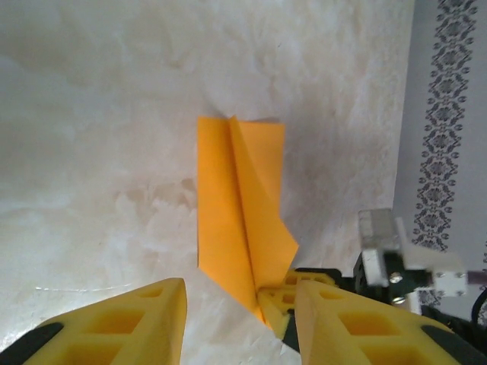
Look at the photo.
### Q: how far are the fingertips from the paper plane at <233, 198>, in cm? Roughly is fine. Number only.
13

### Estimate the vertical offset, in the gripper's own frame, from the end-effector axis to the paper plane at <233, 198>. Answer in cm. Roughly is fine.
down by 3

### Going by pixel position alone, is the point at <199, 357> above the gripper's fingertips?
no

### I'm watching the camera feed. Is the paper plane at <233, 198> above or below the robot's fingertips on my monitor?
above

